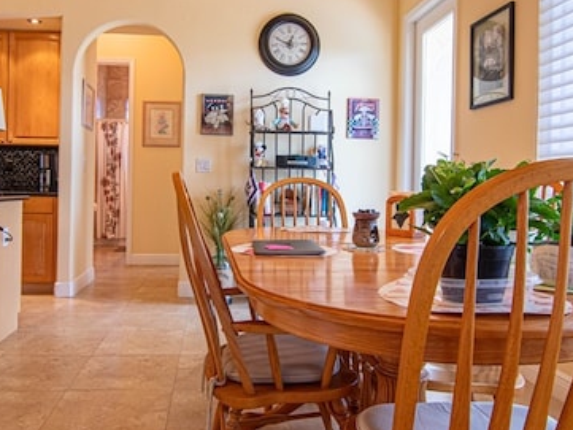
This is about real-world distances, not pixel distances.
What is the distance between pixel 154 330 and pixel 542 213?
2694 millimetres

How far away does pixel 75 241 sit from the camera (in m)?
4.03

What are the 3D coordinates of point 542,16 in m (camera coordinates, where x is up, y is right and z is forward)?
(0.97, 1.24, 2.43)

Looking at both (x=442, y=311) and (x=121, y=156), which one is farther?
(x=121, y=156)

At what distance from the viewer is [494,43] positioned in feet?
9.31

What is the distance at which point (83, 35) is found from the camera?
377cm

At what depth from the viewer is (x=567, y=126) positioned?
2.33m

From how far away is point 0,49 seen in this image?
4.03 metres

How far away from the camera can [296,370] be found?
135 cm

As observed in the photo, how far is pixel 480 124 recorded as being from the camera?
120 inches

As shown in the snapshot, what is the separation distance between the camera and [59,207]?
3887 mm

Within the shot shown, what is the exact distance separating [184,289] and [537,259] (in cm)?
323

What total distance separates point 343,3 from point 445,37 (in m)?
0.94

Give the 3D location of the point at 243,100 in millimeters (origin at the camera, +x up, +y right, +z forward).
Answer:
(949, -359, 4007)

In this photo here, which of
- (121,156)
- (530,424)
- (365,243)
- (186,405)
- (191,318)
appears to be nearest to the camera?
(530,424)

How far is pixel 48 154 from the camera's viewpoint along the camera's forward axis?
172 inches

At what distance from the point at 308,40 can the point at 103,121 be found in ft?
11.8

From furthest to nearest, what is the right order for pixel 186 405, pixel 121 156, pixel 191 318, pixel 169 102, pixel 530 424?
pixel 121 156
pixel 169 102
pixel 191 318
pixel 186 405
pixel 530 424

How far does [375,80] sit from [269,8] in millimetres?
1081

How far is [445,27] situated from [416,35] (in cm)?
39

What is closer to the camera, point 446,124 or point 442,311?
point 442,311

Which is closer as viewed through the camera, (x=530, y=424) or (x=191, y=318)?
(x=530, y=424)

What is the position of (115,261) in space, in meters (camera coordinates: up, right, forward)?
(-0.53, -2.02, 5.72)
